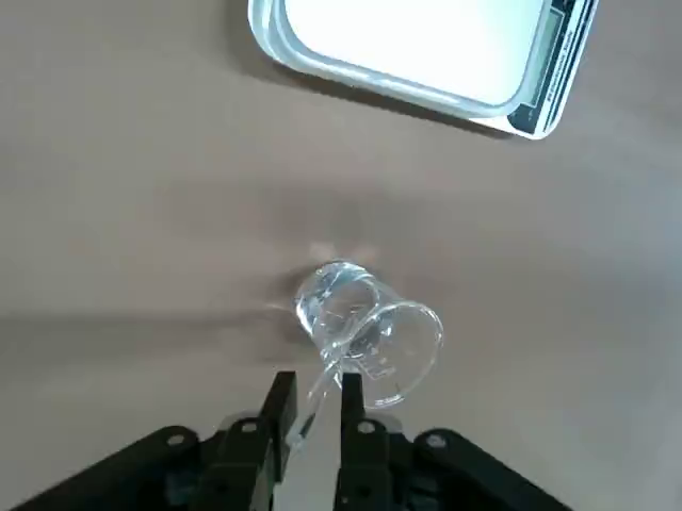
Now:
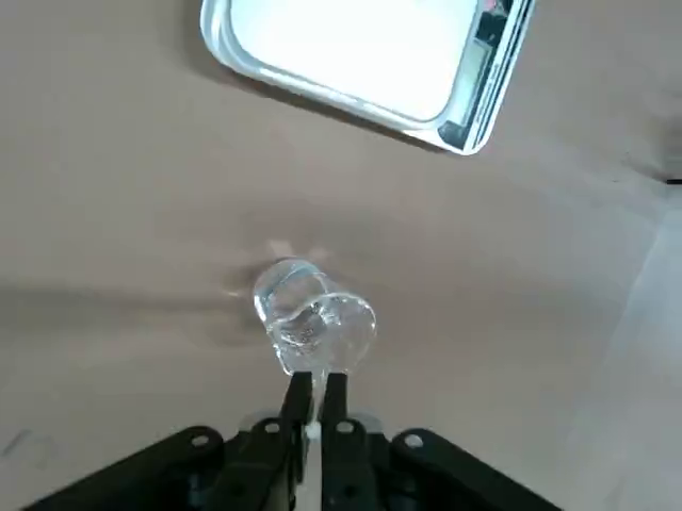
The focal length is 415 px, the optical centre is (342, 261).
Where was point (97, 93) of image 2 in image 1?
[141, 103]
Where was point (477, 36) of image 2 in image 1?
[552, 5]
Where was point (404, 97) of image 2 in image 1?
[473, 80]
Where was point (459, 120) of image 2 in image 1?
[530, 101]
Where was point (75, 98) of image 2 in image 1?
[119, 111]
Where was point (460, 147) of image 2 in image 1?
[531, 131]
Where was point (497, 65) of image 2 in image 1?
[570, 33]
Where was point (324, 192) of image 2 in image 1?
[383, 191]
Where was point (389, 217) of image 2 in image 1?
[452, 213]
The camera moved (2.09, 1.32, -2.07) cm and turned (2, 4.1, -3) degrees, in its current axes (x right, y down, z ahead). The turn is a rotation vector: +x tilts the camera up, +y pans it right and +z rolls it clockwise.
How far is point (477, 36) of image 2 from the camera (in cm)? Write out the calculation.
Match in image 1: (552, 5)
Lens distortion: small
Without the rotation = (552, 5) rotated by (-2, -4.1, 3) degrees = (524, 42)
Disparity in x = 524 - 477 = 47 px
Pixels from centre = 524 - 342 = 182 px
Depth = (focal length × move right - pixels from centre × move ahead) / disparity = (415 × 2.09 - 182 × (-2.07)) / 47 = (867.35 - (-376.74)) / 47 = 1244.09 / 47 = 26.5 cm
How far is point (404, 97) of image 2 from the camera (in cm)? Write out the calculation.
Match in image 1: (473, 80)
Lens distortion: small
Without the rotation = (473, 80) rotated by (-2, -4.1, 3) degrees = (448, 106)
Disparity in x = 448 - 404 = 44 px
Pixels from centre = 448 - 342 = 106 px
Depth = (focal length × move right - pixels from centre × move ahead) / disparity = (415 × 2.09 - 106 × (-2.07)) / 44 = (867.35 - (-219.42)) / 44 = 1086.77 / 44 = 24.7 cm
